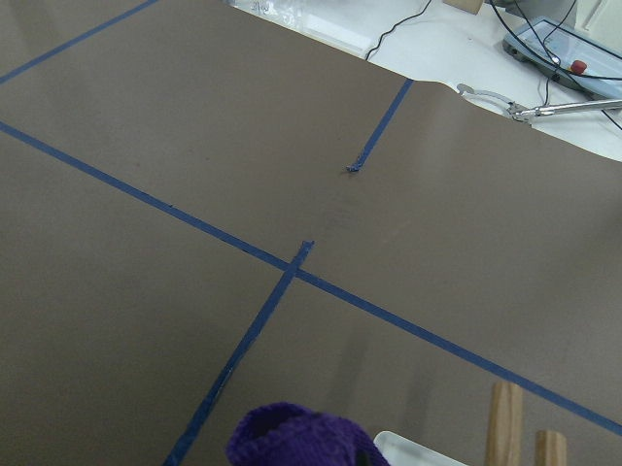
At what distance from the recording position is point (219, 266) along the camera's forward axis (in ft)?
1.33

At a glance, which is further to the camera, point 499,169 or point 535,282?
point 499,169

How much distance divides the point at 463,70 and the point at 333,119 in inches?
19.34

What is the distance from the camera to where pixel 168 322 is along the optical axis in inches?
14.31

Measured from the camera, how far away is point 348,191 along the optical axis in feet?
1.62

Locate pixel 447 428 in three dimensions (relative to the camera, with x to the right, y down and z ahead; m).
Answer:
(0.105, 0.149, 0.349)

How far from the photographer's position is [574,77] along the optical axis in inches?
36.76

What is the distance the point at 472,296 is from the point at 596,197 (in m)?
0.26

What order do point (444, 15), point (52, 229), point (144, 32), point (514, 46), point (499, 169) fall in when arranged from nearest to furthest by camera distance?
1. point (52, 229)
2. point (499, 169)
3. point (144, 32)
4. point (514, 46)
5. point (444, 15)

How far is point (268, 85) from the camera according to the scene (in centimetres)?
59.1

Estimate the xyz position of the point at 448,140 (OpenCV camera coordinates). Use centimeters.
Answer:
(17.7, -12.4, 58.5)

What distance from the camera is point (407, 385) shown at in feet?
1.20

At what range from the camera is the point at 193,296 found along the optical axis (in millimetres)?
382

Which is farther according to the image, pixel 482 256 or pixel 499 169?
pixel 499 169

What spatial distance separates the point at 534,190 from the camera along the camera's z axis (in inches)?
21.67

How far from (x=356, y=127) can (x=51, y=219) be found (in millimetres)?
354

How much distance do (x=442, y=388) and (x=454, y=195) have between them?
235mm

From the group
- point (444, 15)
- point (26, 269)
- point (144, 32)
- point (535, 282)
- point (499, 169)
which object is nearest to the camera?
point (26, 269)

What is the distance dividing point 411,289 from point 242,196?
0.629 feet

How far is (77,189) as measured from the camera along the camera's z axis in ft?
1.42

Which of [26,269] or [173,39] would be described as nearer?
[26,269]

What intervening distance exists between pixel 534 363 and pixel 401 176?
240 millimetres

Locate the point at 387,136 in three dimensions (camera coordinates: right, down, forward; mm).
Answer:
(95, -125, 568)
